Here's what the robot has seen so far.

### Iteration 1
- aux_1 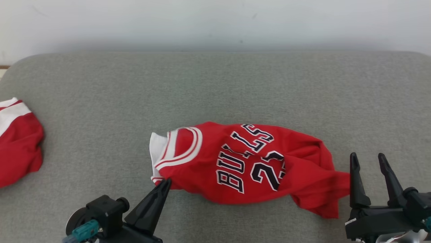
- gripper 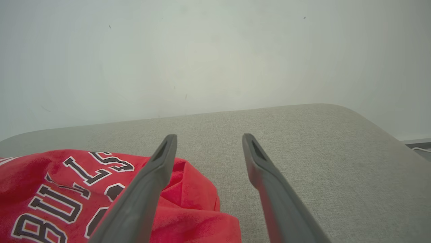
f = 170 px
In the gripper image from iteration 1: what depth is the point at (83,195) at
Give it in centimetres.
around 20.6 centimetres

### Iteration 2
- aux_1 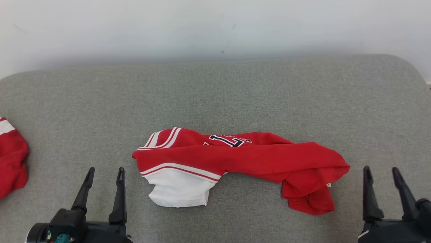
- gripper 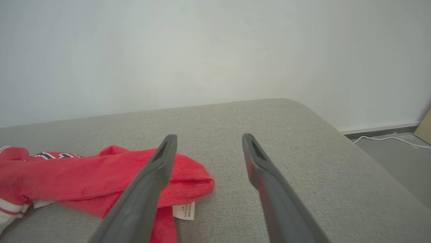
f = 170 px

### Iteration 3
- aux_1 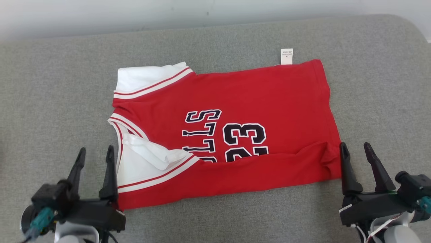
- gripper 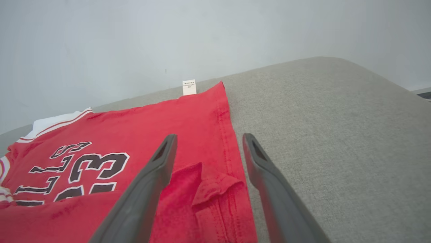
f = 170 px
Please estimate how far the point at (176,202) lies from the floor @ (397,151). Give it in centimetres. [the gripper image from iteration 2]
around 108.3 centimetres
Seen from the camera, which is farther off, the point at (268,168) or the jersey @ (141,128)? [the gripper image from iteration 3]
the jersey @ (141,128)
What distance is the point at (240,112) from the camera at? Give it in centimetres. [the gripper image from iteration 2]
around 40.9 centimetres
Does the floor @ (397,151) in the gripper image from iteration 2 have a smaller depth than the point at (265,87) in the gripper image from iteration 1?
nope
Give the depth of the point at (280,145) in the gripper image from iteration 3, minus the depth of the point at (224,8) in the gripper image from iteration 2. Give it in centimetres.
-29.3 centimetres
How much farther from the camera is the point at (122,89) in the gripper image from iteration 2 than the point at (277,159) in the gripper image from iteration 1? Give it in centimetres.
31.3 centimetres
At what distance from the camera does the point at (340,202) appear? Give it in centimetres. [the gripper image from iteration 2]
around 20.9 centimetres
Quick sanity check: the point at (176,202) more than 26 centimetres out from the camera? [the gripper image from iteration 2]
nope
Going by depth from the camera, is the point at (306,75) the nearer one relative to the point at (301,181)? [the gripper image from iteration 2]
nope
